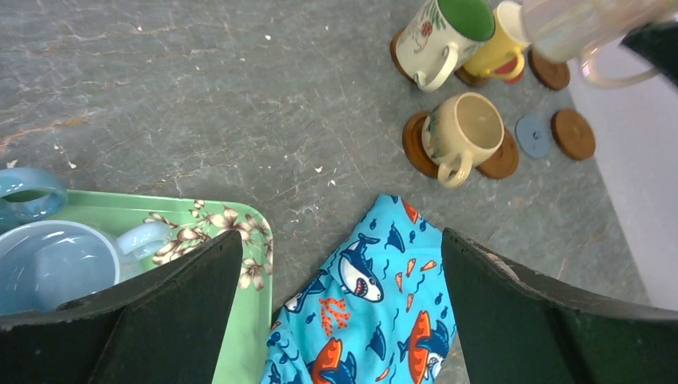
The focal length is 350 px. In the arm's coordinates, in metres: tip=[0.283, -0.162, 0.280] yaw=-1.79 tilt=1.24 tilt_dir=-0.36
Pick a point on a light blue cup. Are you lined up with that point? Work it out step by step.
Light blue cup: at (64, 260)
Spot straight below the gripper: (255, 283)
Offset right in the picture ≈ -0.178 m
Offset up in the picture ≈ 0.017 m
Picture right, in the arm's axes = (cos(yaw), sin(yaw)) = (cos(-1.79), sin(-1.79)) = (-0.217, -0.976)
Picture up, in the arm's axes = (-sin(yaw), cos(yaw)) = (0.976, -0.217)
Move = offset right * picture right + offset up * picture up = -0.178 * (-0.217, -0.976) + 0.017 * (0.976, -0.217) = (0.055, 0.170) m
Target = tip + move = (0.283, -0.162) + (0.055, 0.170) = (0.338, 0.008) m
Distance to move = sqrt(0.055^2 + 0.170^2) = 0.179 m
Lined up (within 0.02 m)? 0.179 >= 0.02, so no
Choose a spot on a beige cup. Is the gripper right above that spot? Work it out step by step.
Beige cup: at (462, 132)
Spot straight below the gripper: (255, 283)
Offset right in the picture ≈ 0.231 m
Offset up in the picture ≈ 0.184 m
Picture right, in the arm's axes = (cos(yaw), sin(yaw)) = (cos(-1.79), sin(-1.79)) = (-0.217, -0.976)
Picture up, in the arm's axes = (-sin(yaw), cos(yaw)) = (0.976, -0.217)
Move = offset right * picture right + offset up * picture up = 0.231 * (-0.217, -0.976) + 0.184 * (0.976, -0.217) = (0.129, -0.265) m
Target = tip + move = (0.283, -0.162) + (0.129, -0.265) = (0.412, -0.427) m
Distance to move = sqrt(0.129^2 + (-0.265)^2) = 0.295 m
Lined up (within 0.02 m)? 0.295 >= 0.02, so no
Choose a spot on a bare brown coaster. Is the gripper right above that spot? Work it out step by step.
Bare brown coaster: at (412, 146)
Spot straight below the gripper: (255, 283)
Offset right in the picture ≈ 0.213 m
Offset up in the picture ≈ 0.202 m
Picture right, in the arm's axes = (cos(yaw), sin(yaw)) = (cos(-1.79), sin(-1.79)) = (-0.217, -0.976)
Picture up, in the arm's axes = (-sin(yaw), cos(yaw)) = (0.976, -0.217)
Move = offset right * picture right + offset up * picture up = 0.213 * (-0.217, -0.976) + 0.202 * (0.976, -0.217) = (0.151, -0.252) m
Target = tip + move = (0.283, -0.162) + (0.151, -0.252) = (0.434, -0.414) m
Distance to move = sqrt(0.151^2 + (-0.252)^2) = 0.294 m
Lined up (within 0.02 m)? 0.294 >= 0.02, so no
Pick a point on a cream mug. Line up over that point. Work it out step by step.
Cream mug: at (450, 28)
Spot straight below the gripper: (255, 283)
Offset right in the picture ≈ 0.211 m
Offset up in the picture ≈ 0.319 m
Picture right, in the arm's axes = (cos(yaw), sin(yaw)) = (cos(-1.79), sin(-1.79)) = (-0.217, -0.976)
Picture up, in the arm's axes = (-sin(yaw), cos(yaw)) = (0.976, -0.217)
Move = offset right * picture right + offset up * picture up = 0.211 * (-0.217, -0.976) + 0.319 * (0.976, -0.217) = (0.266, -0.275) m
Target = tip + move = (0.283, -0.162) + (0.266, -0.275) = (0.549, -0.437) m
Distance to move = sqrt(0.266^2 + (-0.275)^2) = 0.383 m
Lined up already (within 0.02 m)? 0.383 >= 0.02, so no
